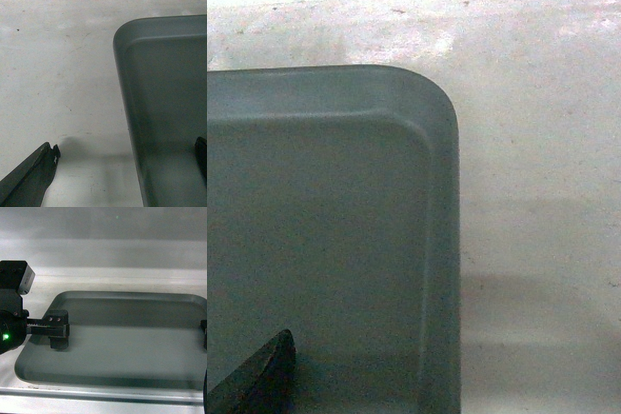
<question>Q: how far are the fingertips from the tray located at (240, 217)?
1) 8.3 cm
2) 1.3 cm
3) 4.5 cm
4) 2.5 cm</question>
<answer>1</answer>
